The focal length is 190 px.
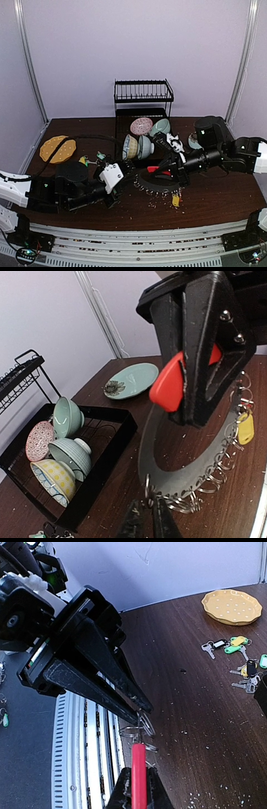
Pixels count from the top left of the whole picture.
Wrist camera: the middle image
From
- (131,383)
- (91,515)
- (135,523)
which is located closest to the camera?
(135,523)

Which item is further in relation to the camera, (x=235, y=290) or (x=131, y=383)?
(x=131, y=383)

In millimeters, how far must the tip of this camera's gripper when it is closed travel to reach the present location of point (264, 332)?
131

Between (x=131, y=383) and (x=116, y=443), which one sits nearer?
(x=116, y=443)

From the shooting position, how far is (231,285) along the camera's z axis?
3.36 inches

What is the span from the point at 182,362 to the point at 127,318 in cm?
76.5

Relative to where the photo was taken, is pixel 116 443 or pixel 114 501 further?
pixel 116 443

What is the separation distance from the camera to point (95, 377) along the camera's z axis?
2.643 feet

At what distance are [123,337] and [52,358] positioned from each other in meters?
0.353

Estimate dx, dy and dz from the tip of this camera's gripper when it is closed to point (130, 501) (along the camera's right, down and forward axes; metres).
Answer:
(-0.015, 0.126, 0.227)

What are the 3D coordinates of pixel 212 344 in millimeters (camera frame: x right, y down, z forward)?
(40, -31, 85)

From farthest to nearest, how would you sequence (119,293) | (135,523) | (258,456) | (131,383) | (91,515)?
(119,293) > (131,383) > (91,515) > (258,456) > (135,523)

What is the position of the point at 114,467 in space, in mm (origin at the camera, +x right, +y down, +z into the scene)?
(-42, 139, 395)

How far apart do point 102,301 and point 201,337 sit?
82.6 centimetres

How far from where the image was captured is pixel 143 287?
0.618m

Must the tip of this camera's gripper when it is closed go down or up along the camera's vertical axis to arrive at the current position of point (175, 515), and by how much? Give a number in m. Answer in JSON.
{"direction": "down", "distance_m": 0.130}

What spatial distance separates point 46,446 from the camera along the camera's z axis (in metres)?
0.491

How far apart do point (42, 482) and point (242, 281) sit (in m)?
0.470

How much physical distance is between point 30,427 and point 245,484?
64.8 cm

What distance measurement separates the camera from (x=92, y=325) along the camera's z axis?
0.800 m

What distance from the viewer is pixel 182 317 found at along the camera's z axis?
9.7 centimetres

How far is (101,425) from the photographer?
0.501 meters

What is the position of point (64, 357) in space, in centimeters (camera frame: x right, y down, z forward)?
(-27.9, -19.0, 71.0)

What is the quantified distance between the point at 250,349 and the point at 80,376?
29.48 inches

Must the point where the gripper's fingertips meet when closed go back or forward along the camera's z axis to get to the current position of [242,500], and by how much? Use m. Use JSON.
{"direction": "forward", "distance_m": 0.145}

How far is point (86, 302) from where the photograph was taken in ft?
2.466

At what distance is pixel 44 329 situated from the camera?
24.62 inches
